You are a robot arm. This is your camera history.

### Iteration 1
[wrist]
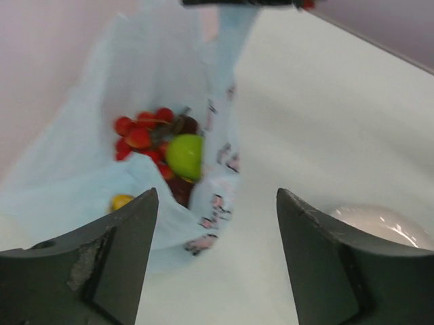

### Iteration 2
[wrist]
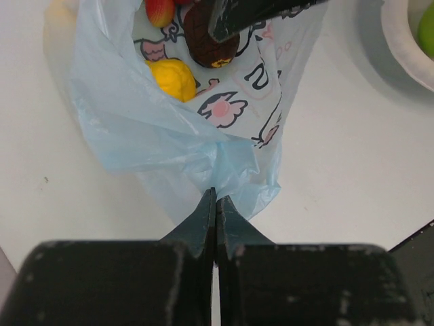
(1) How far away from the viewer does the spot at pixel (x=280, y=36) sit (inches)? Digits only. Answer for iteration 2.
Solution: 11.1
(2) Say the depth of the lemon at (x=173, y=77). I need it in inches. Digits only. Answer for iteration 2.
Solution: 11.5
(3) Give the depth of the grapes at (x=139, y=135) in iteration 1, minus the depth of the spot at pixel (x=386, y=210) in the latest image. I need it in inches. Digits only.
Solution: 5.3
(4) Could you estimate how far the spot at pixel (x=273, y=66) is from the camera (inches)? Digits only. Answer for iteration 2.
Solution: 11.4
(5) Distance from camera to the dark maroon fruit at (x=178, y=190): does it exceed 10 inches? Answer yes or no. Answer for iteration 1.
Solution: yes
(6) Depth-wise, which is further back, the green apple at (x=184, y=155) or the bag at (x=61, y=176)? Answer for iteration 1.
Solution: bag
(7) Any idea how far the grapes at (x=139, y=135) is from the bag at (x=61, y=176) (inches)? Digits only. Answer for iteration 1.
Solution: 7.6
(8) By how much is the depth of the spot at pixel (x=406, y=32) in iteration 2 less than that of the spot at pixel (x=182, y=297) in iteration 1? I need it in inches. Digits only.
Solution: 4.1
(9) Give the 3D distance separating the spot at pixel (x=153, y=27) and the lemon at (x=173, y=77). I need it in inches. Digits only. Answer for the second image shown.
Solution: 3.9
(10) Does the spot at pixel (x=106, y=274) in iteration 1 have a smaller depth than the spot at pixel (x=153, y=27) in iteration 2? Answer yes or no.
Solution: yes
